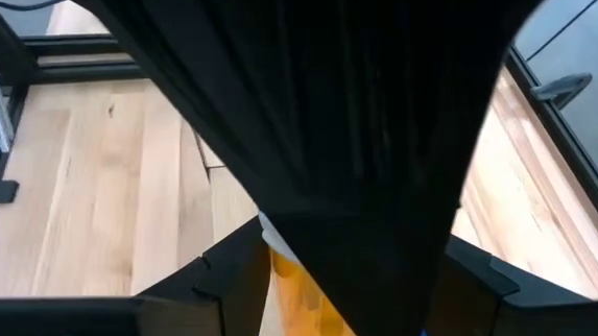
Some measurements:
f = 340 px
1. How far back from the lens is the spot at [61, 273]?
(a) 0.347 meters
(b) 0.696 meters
a
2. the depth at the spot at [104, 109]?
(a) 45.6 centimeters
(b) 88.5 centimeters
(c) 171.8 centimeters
a
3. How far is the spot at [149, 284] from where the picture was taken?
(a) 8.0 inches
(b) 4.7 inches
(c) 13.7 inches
c
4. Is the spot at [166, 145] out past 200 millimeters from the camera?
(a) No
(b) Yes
b
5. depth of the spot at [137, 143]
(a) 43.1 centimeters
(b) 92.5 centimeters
a
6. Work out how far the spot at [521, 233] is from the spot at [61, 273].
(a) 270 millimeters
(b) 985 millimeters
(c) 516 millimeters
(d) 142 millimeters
c
